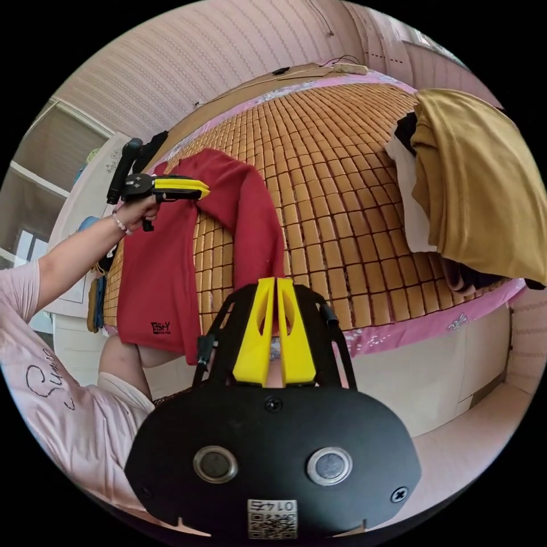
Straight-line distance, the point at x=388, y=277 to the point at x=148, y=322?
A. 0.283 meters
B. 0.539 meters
B

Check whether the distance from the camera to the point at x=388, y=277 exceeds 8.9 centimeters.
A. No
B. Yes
B

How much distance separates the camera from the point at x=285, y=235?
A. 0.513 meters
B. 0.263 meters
B

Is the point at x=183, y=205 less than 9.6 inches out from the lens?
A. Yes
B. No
B

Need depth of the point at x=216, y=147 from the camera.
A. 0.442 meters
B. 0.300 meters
A

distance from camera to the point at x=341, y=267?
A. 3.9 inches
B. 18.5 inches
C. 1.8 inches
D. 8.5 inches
D

